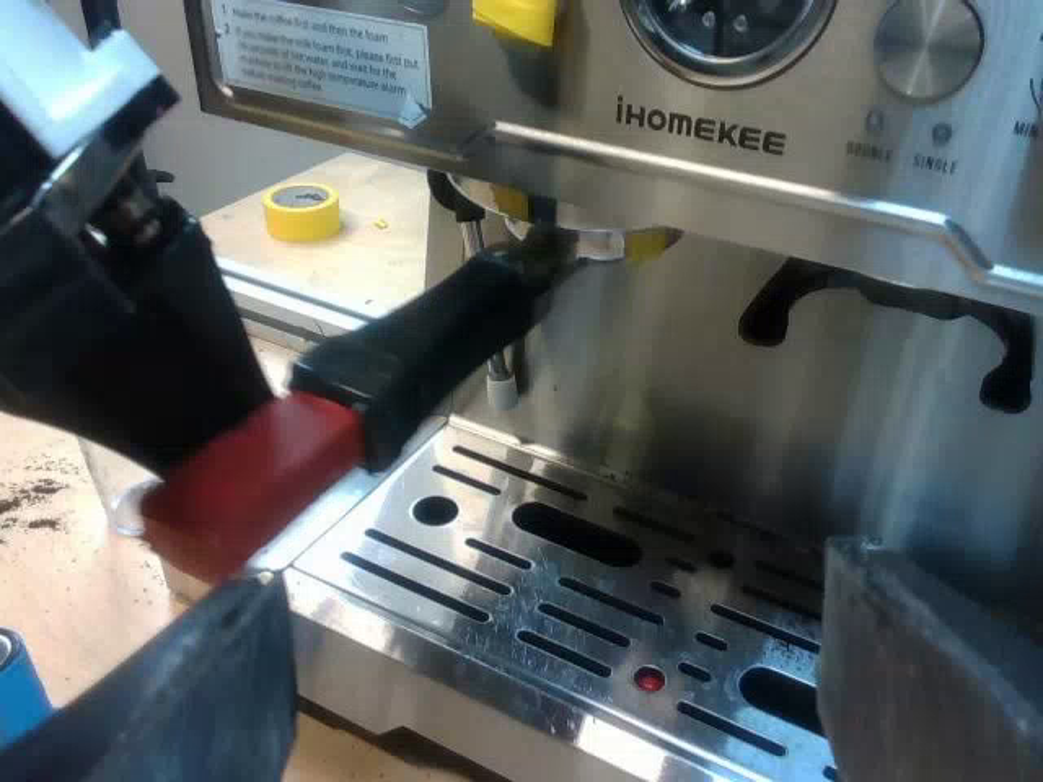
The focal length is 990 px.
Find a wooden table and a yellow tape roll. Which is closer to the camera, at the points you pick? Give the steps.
Wooden table: pixel (385, 181), depth ≈ 83.3 cm
Yellow tape roll: pixel (300, 209), depth ≈ 72.3 cm
Depths: 72.3 < 83.3
Answer: yellow tape roll
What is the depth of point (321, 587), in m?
0.370
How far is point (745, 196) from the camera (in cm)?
22.6
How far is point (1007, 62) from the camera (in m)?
0.191
